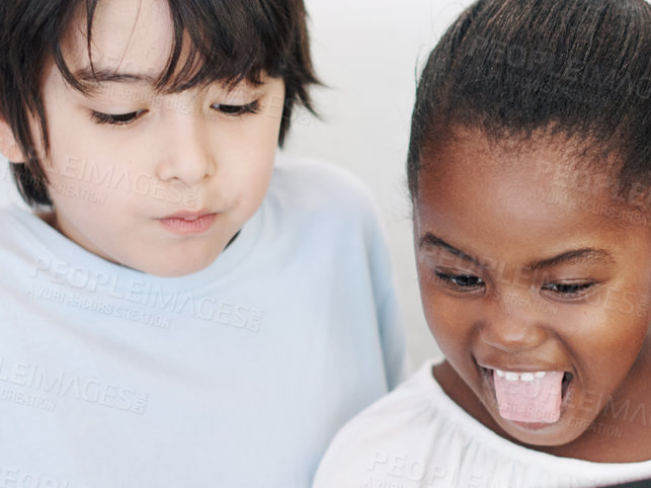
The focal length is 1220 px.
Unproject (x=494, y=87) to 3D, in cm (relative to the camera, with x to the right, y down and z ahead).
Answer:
(13, -12, 92)

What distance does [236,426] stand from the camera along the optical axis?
1033mm

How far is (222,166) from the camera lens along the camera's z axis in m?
0.95

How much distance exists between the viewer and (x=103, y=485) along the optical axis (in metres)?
1.02

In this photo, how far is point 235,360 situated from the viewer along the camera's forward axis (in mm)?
1048

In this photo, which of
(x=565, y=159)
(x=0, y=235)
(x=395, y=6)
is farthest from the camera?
(x=395, y=6)

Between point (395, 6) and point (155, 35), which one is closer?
point (155, 35)

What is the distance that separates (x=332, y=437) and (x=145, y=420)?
0.51 feet

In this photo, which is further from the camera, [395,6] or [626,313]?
[395,6]

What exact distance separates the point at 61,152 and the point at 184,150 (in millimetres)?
101

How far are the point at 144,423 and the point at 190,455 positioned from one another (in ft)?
0.15

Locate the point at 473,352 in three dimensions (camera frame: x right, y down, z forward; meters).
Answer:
(0.11, 0.08, 0.93)

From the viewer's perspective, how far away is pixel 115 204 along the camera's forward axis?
3.14 ft

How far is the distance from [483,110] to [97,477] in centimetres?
43

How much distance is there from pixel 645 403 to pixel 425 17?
55 centimetres

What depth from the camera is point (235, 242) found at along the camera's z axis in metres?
1.07

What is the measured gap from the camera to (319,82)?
112 centimetres

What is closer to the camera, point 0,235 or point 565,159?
point 565,159

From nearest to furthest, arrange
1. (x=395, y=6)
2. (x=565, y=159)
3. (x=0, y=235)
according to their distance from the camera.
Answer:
1. (x=565, y=159)
2. (x=0, y=235)
3. (x=395, y=6)

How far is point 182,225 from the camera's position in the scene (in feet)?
3.19

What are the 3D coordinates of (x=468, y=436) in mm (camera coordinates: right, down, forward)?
(113, 154, 969)

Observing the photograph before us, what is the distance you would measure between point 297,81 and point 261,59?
0.36ft

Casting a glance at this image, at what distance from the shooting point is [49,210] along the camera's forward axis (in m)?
1.14
